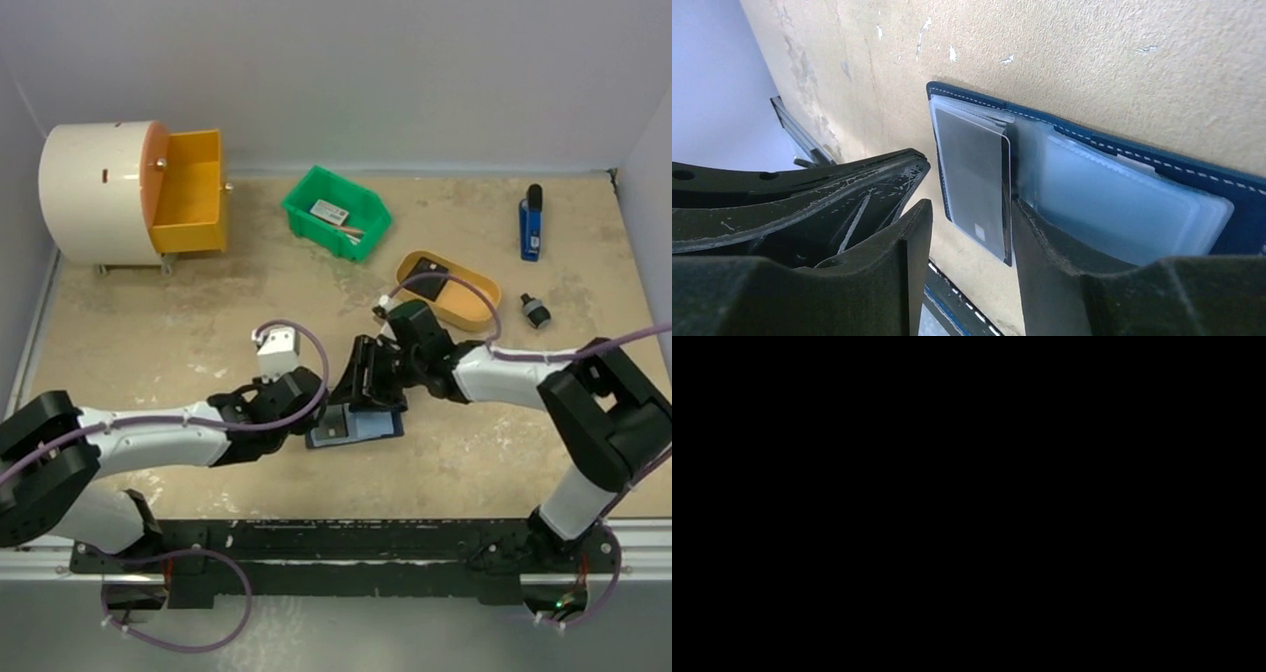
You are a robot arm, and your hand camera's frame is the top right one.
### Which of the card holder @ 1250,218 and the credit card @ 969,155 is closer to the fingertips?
The credit card

